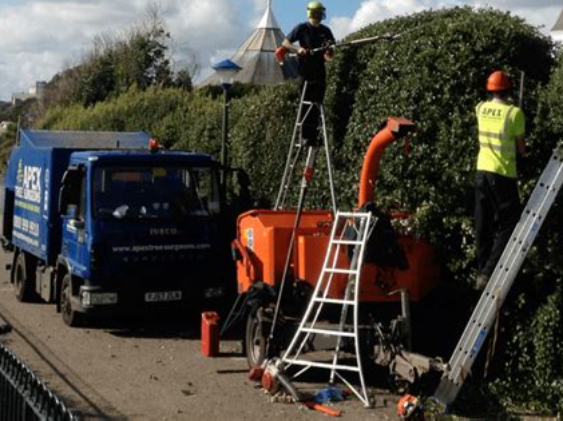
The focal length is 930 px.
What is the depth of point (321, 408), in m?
8.551
